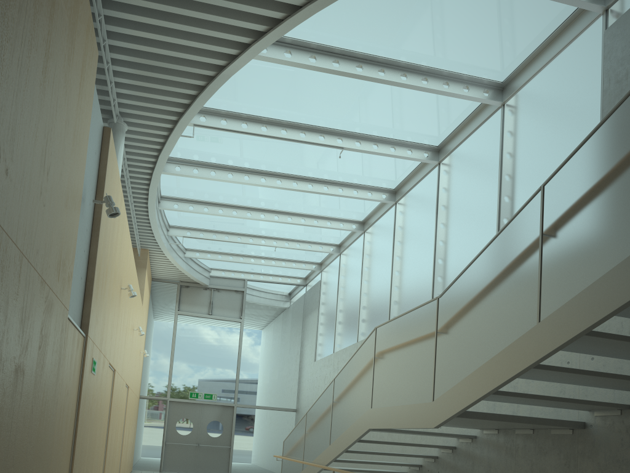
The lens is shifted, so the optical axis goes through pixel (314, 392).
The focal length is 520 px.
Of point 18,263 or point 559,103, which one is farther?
point 559,103

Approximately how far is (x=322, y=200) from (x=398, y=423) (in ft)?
22.3

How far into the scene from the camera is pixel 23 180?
255 cm

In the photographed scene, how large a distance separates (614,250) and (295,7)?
4.11 m

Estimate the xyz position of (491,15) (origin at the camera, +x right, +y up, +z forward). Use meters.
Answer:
(1.94, 4.15, 5.75)

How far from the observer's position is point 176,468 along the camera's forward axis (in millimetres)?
15392

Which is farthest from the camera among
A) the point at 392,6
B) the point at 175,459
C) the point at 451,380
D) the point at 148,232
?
the point at 175,459

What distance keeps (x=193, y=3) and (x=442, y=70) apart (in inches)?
128

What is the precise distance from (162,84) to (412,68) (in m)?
3.12

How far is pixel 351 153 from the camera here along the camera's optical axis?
29.0 feet

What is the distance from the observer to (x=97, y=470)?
263 inches

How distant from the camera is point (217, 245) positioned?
13.8 m

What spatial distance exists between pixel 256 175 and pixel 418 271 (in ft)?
11.3

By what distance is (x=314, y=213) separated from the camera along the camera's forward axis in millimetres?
11460

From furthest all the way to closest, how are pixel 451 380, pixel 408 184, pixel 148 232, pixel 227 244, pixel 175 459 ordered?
pixel 175 459
pixel 227 244
pixel 148 232
pixel 408 184
pixel 451 380

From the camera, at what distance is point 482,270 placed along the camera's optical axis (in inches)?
169

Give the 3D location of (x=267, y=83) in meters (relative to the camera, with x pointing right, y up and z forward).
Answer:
(-0.63, 4.12, 6.96)

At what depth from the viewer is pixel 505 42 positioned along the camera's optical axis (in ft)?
20.2

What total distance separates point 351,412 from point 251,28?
4452 millimetres

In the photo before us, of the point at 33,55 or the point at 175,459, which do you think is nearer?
the point at 33,55

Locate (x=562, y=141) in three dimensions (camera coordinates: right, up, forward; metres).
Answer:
(2.76, 2.81, 5.84)

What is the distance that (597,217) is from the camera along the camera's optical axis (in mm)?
3154

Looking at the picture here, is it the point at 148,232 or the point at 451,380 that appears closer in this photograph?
the point at 451,380
